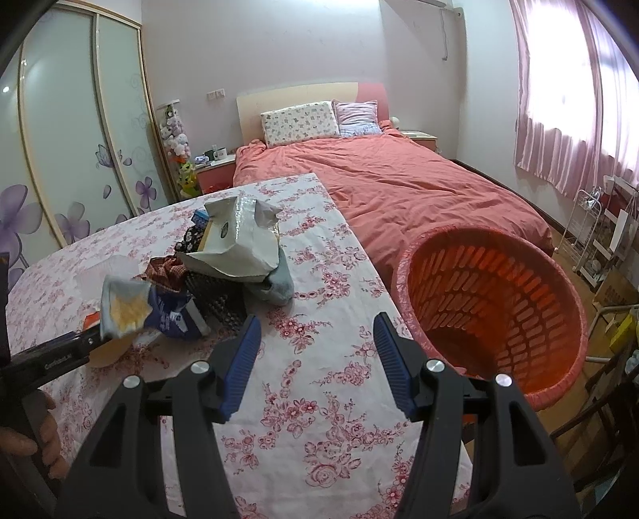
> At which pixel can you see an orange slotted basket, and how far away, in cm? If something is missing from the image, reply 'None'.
[495, 311], 35 cm
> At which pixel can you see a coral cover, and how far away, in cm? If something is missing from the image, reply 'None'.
[399, 192], 103 cm
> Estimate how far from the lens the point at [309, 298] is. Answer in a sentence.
Looking through the camera, the point at [309, 298] is about 24 cm away.
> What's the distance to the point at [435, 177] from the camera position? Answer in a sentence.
The range from the camera to the point at [435, 177] is 117 cm.
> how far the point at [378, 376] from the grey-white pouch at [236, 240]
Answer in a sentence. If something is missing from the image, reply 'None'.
The real-world distance between the point at [378, 376] and the grey-white pouch at [236, 240] is approximately 17 cm.
